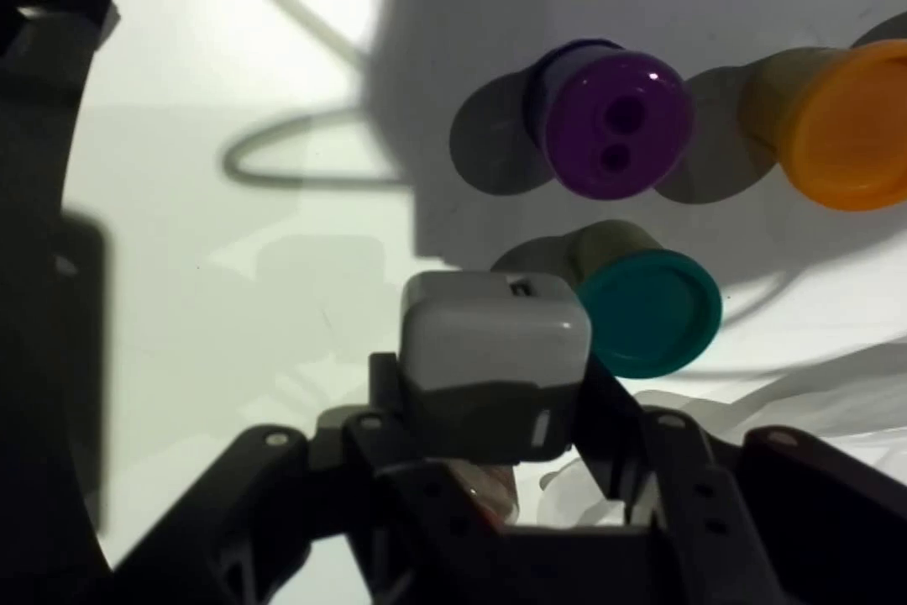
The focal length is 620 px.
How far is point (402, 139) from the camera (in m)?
0.255
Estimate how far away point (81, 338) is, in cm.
31.9
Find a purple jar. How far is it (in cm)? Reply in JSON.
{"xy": [617, 127], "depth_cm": 18.5}
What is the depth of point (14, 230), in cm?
29.2
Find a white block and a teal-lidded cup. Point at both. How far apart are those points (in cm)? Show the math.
White block: pixel (496, 337), depth ~ 14.8 cm
Teal-lidded cup: pixel (651, 315), depth ~ 22.5 cm
Offset in the image plane ~ 7.2 cm
Depth offset = 22.5 - 14.8 = 7.7 cm
Total distance = sqrt(offset in the image plane**2 + depth offset**2) = sqrt(7.2**2 + 7.7**2) = 10.5 cm
